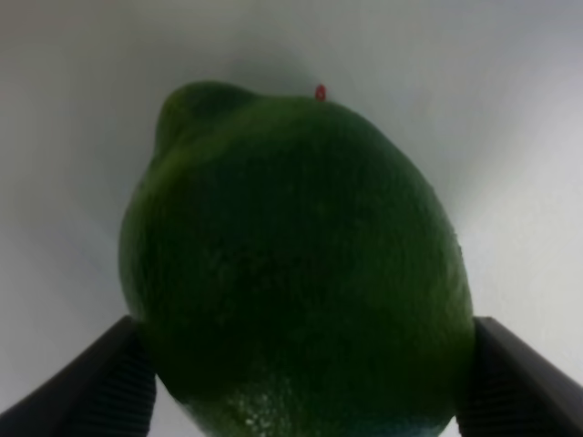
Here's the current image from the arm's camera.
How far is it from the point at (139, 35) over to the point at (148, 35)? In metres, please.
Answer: about 0.002 metres
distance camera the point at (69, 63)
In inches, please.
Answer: about 5.3 inches
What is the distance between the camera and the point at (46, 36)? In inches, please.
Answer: about 5.2 inches
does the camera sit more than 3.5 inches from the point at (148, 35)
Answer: yes
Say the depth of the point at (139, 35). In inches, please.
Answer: about 5.2 inches
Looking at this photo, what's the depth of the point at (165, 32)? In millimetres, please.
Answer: about 131 millimetres
